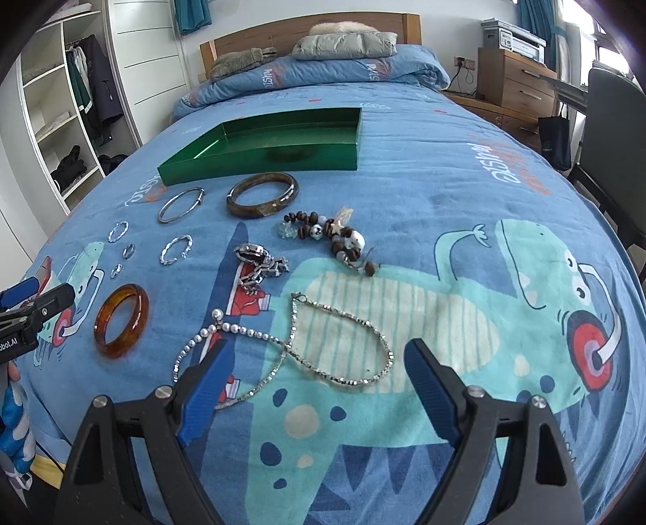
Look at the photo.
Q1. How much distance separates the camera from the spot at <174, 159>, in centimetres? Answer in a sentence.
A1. The spot at <174, 159> lies at roughly 33.2 centimetres from the camera.

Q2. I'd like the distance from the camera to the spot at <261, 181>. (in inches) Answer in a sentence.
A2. The range from the camera to the spot at <261, 181> is 10.5 inches.

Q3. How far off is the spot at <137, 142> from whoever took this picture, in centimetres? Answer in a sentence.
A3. Along the camera's viewing axis, the spot at <137, 142> is 112.1 centimetres out.

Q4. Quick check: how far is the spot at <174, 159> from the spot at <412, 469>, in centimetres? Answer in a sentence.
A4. The direct distance between the spot at <174, 159> and the spot at <412, 469> works out to 47.7 centimetres.

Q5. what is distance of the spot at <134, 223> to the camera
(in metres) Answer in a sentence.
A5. From the viewpoint of this photo, the spot at <134, 223> is 0.277 metres away.

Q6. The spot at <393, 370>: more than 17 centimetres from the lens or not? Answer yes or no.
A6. no

